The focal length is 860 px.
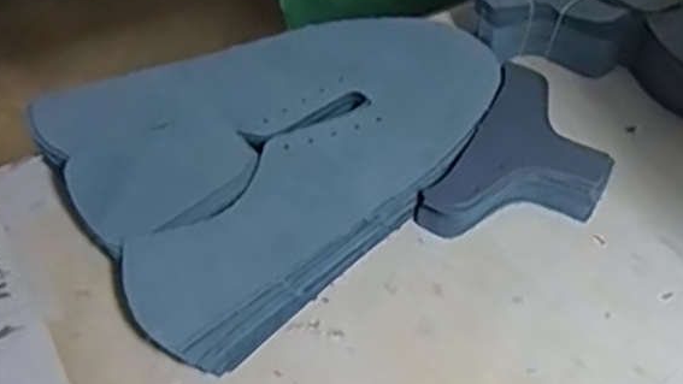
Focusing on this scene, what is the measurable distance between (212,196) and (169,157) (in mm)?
41

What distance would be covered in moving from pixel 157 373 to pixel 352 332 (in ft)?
0.356

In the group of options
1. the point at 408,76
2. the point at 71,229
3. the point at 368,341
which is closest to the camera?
the point at 368,341

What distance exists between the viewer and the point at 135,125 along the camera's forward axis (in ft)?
1.749

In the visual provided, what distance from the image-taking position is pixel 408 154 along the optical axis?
0.529 meters

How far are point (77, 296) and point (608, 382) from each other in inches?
11.78

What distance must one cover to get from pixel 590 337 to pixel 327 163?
0.603ft

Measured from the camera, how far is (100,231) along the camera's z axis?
488 millimetres

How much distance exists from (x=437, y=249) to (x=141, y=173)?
18.4 cm

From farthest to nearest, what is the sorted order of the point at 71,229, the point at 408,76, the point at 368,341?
the point at 408,76
the point at 71,229
the point at 368,341

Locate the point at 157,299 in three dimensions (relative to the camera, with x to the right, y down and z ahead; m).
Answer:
(-0.100, 0.058, 0.461)

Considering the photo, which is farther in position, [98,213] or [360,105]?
[360,105]

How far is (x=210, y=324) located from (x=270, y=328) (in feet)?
0.124

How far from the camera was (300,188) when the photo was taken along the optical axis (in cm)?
50.6

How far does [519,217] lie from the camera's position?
21.03 inches

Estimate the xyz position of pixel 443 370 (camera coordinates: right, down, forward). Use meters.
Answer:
(0.055, 0.096, 0.461)

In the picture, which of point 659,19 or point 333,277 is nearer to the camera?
point 333,277

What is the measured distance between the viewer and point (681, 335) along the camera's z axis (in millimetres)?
479

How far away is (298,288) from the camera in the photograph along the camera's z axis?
47.8cm

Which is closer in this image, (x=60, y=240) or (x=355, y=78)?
(x=60, y=240)

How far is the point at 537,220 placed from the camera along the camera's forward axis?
1.748ft

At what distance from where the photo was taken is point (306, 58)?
574 mm

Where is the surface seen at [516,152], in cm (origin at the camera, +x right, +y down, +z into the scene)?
(10.9, -2.5, 53.4)
